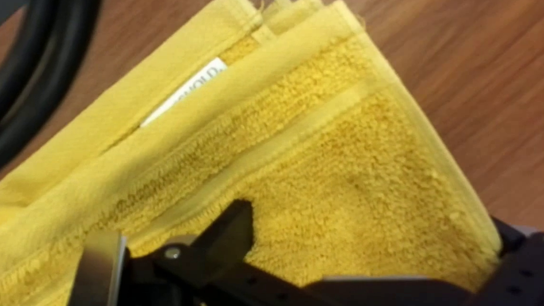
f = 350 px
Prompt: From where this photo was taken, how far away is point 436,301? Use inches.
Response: 3

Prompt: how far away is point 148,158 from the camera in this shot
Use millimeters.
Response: 157

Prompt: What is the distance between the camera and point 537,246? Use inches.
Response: 4

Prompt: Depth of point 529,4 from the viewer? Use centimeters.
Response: 17

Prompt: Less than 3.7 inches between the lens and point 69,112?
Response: no

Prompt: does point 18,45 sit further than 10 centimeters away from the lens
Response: yes

